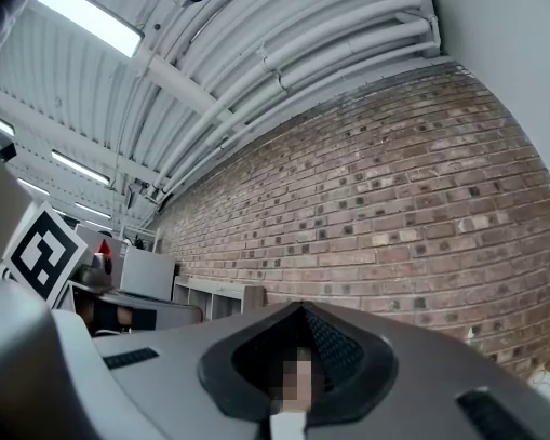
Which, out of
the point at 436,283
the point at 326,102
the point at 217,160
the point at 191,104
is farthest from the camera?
the point at 217,160

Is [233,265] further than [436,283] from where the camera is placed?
Yes

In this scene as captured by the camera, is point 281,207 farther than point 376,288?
Yes

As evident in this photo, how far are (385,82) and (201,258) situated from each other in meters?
1.875

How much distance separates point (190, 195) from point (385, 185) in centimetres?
221.9

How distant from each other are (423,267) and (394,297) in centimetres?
14.0

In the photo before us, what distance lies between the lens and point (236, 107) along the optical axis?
4.620ft

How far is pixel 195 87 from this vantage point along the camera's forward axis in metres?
1.202

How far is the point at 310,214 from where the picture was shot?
0.765m

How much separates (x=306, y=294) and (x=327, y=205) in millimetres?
406

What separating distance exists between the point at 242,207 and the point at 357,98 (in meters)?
1.053

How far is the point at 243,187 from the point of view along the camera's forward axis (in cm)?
125.1

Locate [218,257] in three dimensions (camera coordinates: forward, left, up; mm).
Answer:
(1172, 413, -272)

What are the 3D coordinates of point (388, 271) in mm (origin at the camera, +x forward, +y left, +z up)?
(469, -388, -182)

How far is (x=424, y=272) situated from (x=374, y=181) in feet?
1.348

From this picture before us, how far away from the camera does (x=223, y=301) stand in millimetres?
863

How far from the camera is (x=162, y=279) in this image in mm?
1448

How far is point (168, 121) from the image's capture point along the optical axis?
1.657 meters

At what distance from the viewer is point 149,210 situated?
330.7 centimetres

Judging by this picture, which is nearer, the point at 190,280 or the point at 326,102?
the point at 326,102

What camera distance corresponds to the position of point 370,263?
522 millimetres

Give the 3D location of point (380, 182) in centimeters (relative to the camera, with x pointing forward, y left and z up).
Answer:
(58.3, -43.3, 16.1)

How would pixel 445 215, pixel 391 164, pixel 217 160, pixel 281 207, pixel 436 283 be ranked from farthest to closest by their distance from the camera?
pixel 217 160, pixel 281 207, pixel 391 164, pixel 445 215, pixel 436 283
